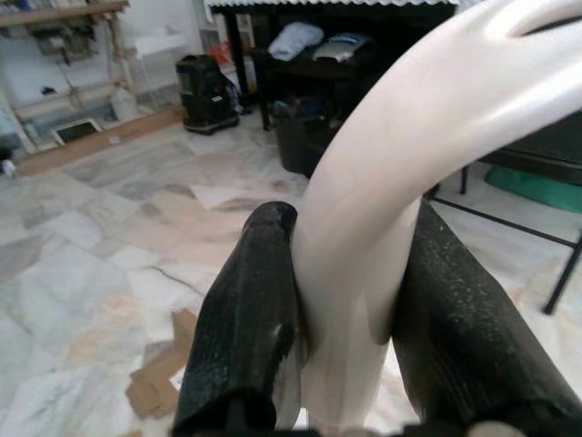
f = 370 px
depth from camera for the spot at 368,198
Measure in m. Roughly 0.088 m.
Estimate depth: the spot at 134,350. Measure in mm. Roughly 977 mm.
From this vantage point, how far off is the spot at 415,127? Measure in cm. Roughly 8.9 cm.
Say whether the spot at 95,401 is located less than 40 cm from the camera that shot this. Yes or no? No.
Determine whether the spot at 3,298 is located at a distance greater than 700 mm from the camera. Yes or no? Yes.
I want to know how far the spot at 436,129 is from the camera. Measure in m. Roughly 0.086 m.
